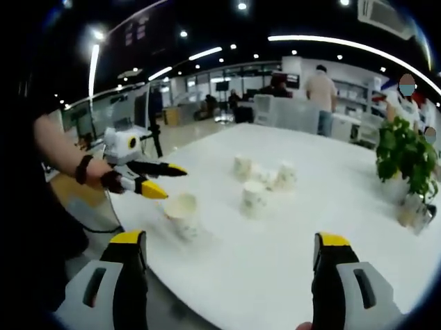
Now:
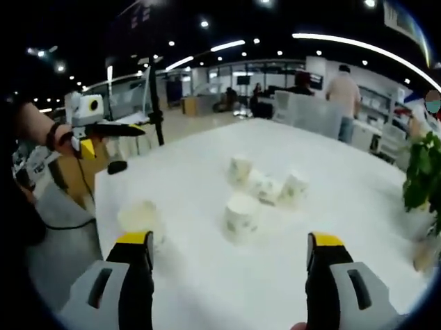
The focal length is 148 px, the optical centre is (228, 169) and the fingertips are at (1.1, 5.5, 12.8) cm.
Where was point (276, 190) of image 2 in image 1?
[273, 178]
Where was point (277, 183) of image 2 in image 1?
[273, 173]
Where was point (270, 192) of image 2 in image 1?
[269, 180]
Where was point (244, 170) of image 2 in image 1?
[246, 166]
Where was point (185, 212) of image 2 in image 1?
[206, 202]
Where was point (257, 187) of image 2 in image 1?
[259, 178]
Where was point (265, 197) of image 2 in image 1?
[265, 185]
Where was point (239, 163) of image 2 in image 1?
[242, 161]
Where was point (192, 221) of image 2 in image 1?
[214, 208]
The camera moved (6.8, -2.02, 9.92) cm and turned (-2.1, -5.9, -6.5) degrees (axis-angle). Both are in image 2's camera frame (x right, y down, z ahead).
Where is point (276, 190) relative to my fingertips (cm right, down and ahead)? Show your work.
Same point in image 1: (273, 178)
Lens distortion: small
Corrected for the turn = (273, 178) rotated by (2.1, 5.9, 6.5) degrees = (289, 179)
Parallax in x = 289 - 276 = 13 px
Pixels from centre = 289 - 228 = 61 px
Depth = (focal length * move right - pixels from centre * move ahead) / parallax = (148 * 6.8 - 61 * 9.92) / 13 = (1006.4 - 605.12) / 13 = 401.28 / 13 = 30.9 cm
Right of the camera ≈ 10.4 cm
Down from the camera ≈ 4.6 cm
From the fingertips = (right, down, depth) - fingertips = (10.4, 4.6, 30.9) - (1.1, 5.5, 12.8) = (9.3, -0.9, 18.1) cm
Between the fingers? no
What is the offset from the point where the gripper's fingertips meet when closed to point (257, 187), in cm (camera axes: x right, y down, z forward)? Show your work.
Same point in image 1: (259, 178)
Lens distortion: small
Corrected for the turn = (259, 178) rotated by (2.1, 5.9, 6.5) degrees = (274, 177)
Parallax in x = 274 - 257 = 17 px
Pixels from centre = 274 - 228 = 46 px
Depth = (focal length * move right - pixels from centre * move ahead) / parallax = (148 * 6.8 - 46 * 9.92) / 17 = (1006.4 - 456.32) / 17 = 550.08 / 17 = 32.4 cm
Right of the camera ≈ 6.5 cm
Down from the camera ≈ 4.2 cm
From the fingertips = (right, down, depth) - fingertips = (6.5, 4.2, 32.4) - (1.1, 5.5, 12.8) = (5.4, -1.3, 19.6) cm
Between the fingers? no
